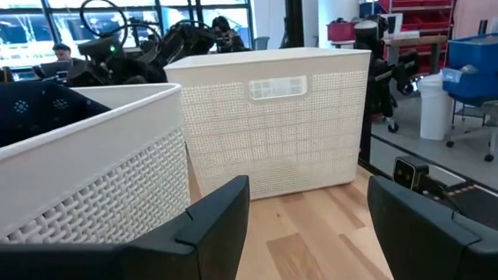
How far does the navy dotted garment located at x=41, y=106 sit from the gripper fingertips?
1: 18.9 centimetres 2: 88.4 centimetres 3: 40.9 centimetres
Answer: 1
